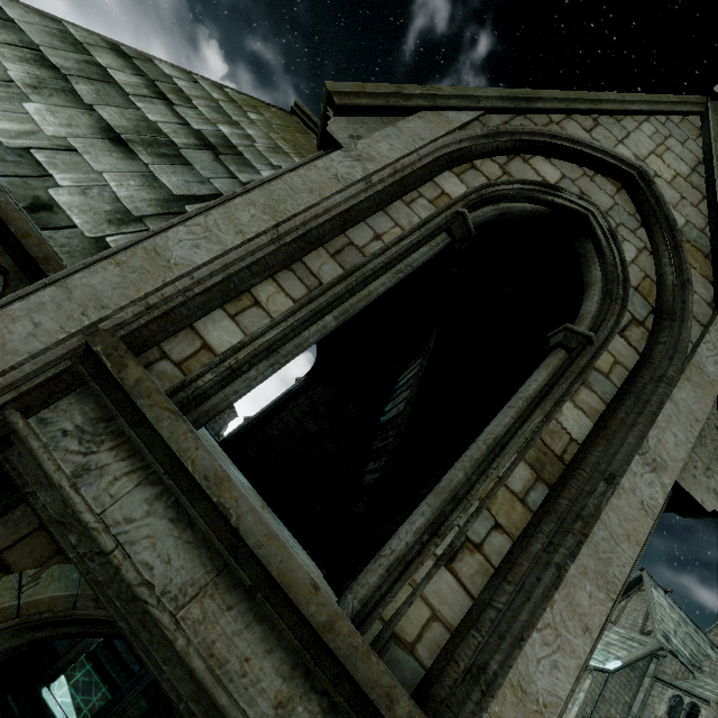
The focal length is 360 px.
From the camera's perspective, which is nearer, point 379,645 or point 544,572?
point 379,645

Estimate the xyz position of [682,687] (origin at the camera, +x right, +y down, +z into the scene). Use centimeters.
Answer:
(2147, 2177, 2381)

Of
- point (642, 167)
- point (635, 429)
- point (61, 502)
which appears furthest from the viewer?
point (642, 167)

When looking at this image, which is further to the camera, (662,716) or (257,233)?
(662,716)

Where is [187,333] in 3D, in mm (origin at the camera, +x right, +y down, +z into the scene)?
(-1263, -186, 2650)

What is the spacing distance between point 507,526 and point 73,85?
753cm

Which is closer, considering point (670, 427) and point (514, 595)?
point (514, 595)

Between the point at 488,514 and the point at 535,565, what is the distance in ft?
1.41

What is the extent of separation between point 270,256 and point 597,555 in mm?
3295

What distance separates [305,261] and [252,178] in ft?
12.5

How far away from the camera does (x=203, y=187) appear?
5.17 metres

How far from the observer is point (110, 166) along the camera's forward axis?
175 inches

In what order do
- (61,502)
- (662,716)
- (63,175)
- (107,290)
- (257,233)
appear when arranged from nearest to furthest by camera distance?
(61,502)
(107,290)
(257,233)
(63,175)
(662,716)

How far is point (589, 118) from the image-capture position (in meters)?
4.61

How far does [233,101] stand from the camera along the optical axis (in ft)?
23.9

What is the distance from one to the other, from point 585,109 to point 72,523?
21.7 feet

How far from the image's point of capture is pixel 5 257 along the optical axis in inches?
127

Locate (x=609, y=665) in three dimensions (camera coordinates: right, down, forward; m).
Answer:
(17.86, 21.86, 25.58)

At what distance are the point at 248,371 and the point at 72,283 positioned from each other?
4.17 ft

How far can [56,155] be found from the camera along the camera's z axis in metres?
4.12

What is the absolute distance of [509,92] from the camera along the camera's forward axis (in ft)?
13.8

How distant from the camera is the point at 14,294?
2.60 m

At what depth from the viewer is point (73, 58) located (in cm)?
534
